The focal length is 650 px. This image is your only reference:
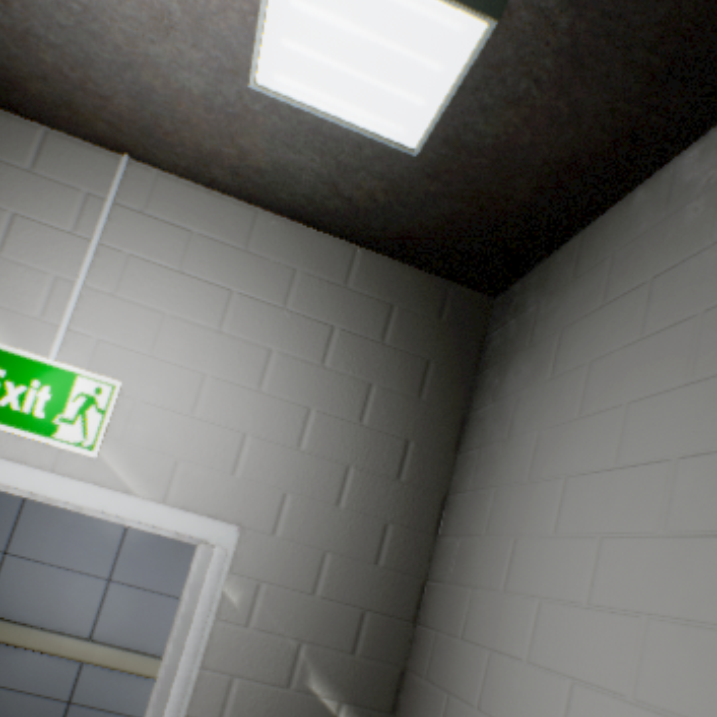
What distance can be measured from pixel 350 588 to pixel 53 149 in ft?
6.25

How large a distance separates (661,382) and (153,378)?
1.62 m

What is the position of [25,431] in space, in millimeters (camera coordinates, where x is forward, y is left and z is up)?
(2112, 1111, -251)

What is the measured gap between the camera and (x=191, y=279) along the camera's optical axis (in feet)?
8.01

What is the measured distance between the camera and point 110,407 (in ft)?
7.24

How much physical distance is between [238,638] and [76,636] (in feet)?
11.0

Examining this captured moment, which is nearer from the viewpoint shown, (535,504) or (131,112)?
(535,504)

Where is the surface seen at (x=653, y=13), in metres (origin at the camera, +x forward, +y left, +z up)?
(1.49, -0.60, 0.69)

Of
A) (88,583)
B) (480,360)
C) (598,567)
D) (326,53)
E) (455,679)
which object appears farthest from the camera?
(88,583)

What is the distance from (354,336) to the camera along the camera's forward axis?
255cm

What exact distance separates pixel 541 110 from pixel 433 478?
4.23 feet

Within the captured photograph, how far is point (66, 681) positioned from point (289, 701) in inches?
139

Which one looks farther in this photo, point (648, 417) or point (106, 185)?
point (106, 185)

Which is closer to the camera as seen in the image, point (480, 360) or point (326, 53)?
point (326, 53)

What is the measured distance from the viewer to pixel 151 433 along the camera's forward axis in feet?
7.38

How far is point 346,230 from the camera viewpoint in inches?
101

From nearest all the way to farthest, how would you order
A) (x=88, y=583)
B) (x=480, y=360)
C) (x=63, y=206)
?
(x=63, y=206) < (x=480, y=360) < (x=88, y=583)

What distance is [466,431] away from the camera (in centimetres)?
253

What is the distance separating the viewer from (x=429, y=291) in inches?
106

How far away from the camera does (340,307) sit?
8.42 feet

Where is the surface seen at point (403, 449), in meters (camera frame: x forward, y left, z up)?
(2.48, -0.17, -0.36)

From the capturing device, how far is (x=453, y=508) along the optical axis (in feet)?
7.75

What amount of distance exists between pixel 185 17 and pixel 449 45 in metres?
0.70
